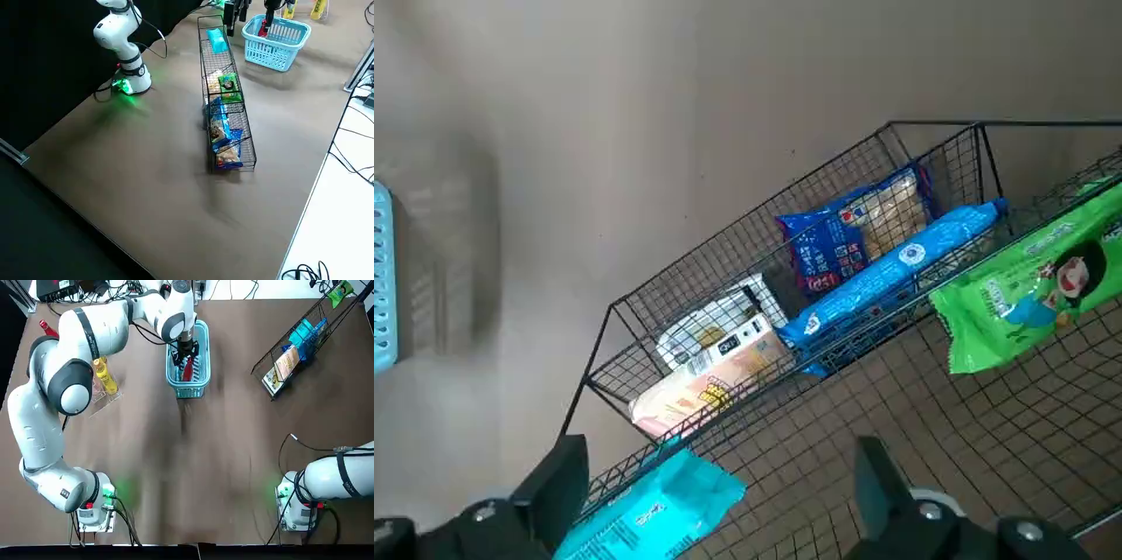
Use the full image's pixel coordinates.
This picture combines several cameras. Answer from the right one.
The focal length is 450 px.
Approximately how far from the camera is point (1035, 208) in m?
0.238

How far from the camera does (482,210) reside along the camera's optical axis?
595 millimetres

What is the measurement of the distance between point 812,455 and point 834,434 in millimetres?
45

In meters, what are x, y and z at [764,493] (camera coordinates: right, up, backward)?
(0.021, -0.291, -0.620)

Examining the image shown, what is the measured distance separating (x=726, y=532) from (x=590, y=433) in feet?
0.786

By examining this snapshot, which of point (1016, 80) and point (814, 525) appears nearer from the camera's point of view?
point (1016, 80)

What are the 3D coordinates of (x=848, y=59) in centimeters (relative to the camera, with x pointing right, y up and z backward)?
(12.4, 28.3, -56.9)

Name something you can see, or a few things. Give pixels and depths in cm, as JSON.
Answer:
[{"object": "chip bags", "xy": [849, 240], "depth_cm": 54.3}]

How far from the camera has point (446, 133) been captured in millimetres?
584

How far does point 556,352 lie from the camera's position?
616mm

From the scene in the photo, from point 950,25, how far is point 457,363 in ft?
2.586

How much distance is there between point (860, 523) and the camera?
2.087ft

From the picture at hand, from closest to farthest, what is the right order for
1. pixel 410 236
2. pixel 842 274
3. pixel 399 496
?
pixel 842 274 → pixel 410 236 → pixel 399 496

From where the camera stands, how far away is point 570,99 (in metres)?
0.578

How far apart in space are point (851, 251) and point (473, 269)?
19.56 inches

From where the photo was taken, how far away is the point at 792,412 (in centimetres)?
62.4

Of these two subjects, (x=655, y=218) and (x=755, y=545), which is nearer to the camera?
(x=655, y=218)

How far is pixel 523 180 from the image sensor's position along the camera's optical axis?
0.590 metres
